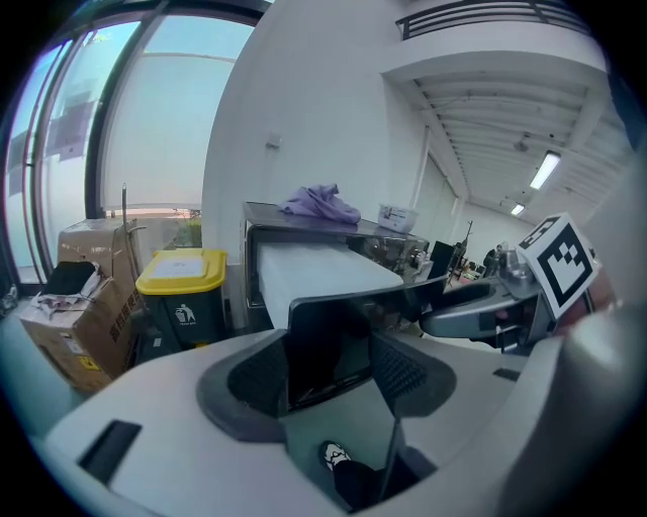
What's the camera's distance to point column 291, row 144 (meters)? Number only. 0.834
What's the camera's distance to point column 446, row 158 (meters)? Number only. 2.185
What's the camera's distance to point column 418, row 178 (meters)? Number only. 1.787
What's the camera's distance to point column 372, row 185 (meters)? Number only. 1.355
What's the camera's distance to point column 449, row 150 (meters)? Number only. 2.038
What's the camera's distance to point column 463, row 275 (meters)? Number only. 3.794
